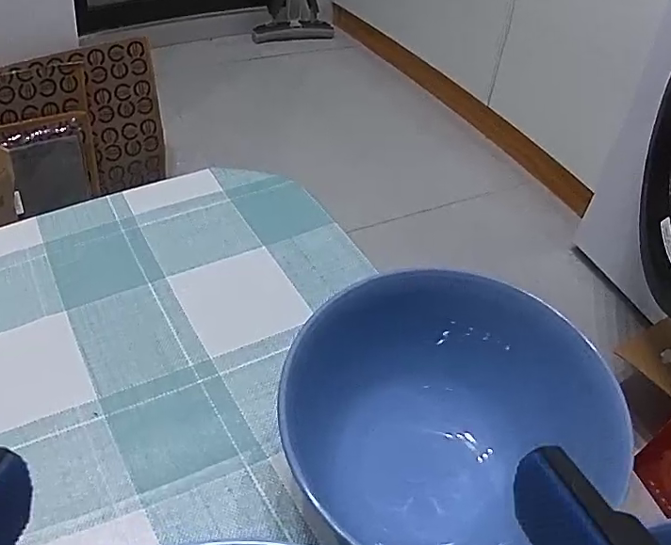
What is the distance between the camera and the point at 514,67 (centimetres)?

129.8 centimetres from the camera.

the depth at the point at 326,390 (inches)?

11.3 inches.

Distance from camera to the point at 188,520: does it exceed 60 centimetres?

No

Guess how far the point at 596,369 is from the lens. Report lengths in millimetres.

Roughly 276 millimetres.

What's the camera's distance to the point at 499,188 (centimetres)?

Approximately 132.7 centimetres.

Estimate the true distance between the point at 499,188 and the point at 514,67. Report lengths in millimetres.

I'd say 302 millimetres.

